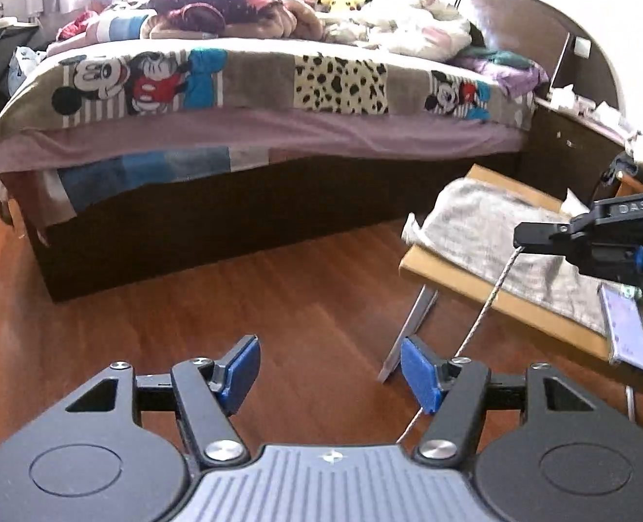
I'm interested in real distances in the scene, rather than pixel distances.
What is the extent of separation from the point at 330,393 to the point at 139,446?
1.996ft

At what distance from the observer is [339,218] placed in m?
1.043

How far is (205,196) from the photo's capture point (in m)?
0.771

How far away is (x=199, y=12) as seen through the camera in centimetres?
78.6

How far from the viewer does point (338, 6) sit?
2243 mm

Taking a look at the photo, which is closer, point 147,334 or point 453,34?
point 147,334

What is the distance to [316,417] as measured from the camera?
1.901 feet

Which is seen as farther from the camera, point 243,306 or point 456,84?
point 456,84

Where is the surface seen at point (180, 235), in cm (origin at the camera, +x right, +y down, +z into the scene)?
(-32.1, -5.7, 78.7)

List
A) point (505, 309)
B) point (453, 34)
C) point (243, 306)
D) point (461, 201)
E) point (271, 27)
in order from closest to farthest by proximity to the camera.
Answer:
point (505, 309) → point (461, 201) → point (243, 306) → point (271, 27) → point (453, 34)

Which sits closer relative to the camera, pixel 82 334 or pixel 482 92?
pixel 82 334

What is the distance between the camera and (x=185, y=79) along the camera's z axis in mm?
640

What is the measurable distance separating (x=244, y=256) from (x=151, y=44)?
568 millimetres

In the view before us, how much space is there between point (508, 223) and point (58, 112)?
828 mm

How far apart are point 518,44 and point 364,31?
0.815 metres

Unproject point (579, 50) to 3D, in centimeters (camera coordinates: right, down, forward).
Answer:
(121.9, -99.6, 118.6)

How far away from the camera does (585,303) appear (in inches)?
15.31

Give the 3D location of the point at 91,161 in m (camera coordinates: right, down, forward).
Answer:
(-0.453, -0.192, 0.595)

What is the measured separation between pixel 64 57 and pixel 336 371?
33.07 inches

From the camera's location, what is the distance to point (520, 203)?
0.615 metres

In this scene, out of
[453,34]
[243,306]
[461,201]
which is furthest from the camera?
[453,34]

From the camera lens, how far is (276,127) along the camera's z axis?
0.791 metres

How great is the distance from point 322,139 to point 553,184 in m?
1.072
